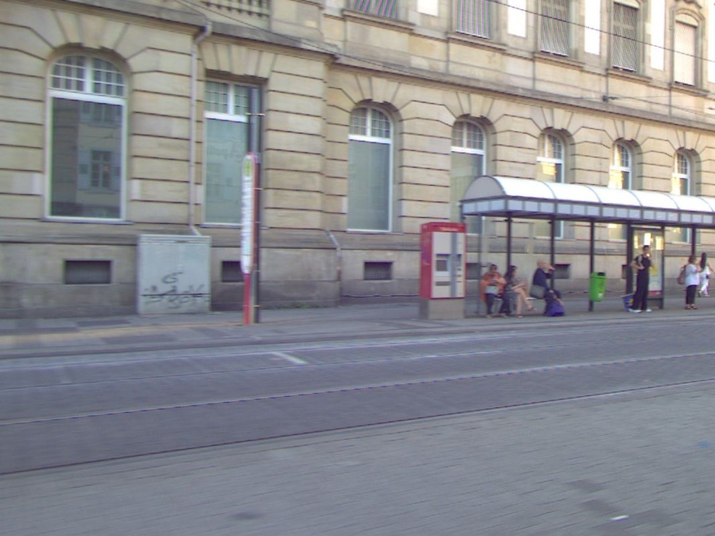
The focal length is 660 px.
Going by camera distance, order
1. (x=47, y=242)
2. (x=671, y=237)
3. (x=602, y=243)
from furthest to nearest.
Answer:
(x=671, y=237) → (x=602, y=243) → (x=47, y=242)

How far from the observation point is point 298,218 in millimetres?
16725

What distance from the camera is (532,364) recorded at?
8061 mm

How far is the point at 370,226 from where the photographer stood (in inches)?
721

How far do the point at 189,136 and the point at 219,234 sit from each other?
223cm

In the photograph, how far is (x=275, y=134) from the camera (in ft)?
53.7

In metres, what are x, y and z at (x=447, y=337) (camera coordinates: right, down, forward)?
(1.47, 1.07, 10.60)

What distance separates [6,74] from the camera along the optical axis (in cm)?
1359

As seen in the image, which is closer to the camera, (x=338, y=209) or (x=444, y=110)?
(x=338, y=209)

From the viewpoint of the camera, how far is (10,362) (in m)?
8.10

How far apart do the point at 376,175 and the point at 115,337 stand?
36.1 ft

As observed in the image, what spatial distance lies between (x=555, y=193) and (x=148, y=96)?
9143 mm

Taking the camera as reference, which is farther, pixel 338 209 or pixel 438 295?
pixel 338 209

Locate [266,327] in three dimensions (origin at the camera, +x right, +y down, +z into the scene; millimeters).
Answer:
(-1491, 941, 11161)

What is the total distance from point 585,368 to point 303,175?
1041cm

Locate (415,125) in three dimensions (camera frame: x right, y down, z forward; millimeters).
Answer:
(1677, -3947, 18899)

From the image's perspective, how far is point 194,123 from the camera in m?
15.5

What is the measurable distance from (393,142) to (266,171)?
14.2 ft

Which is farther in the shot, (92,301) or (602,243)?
(602,243)

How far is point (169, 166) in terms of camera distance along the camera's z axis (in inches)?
592

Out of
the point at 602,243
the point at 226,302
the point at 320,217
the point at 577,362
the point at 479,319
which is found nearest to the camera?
the point at 577,362

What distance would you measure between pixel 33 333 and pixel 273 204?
24.0 feet

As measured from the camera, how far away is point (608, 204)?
14802 millimetres
